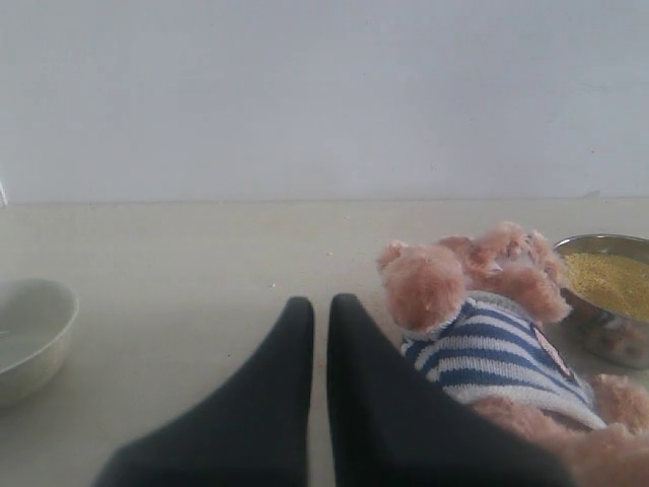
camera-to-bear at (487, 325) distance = 30 cm
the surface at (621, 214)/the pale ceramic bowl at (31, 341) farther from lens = The surface at (621, 214)
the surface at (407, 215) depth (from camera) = 70 cm
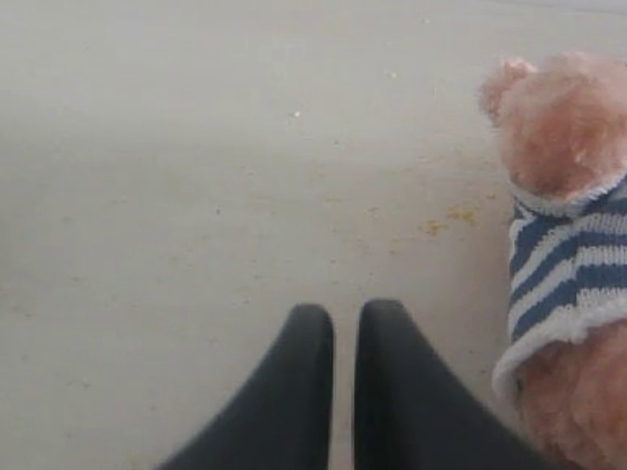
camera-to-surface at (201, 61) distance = 57 cm
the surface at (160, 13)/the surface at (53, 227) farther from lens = The surface at (160, 13)
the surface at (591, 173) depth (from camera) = 26 cm
